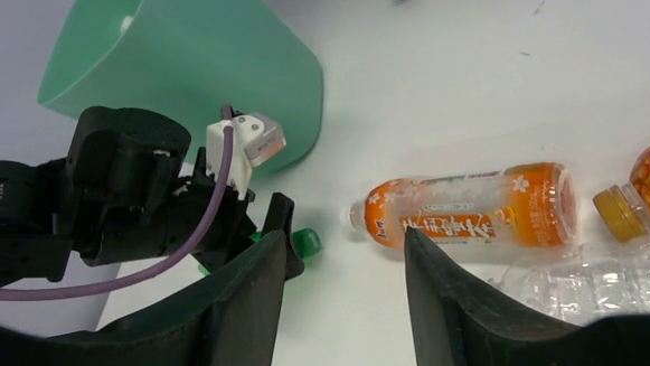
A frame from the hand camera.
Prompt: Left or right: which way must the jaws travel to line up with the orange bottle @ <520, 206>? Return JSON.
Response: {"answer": "right"}

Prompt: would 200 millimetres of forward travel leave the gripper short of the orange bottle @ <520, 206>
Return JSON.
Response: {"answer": false}

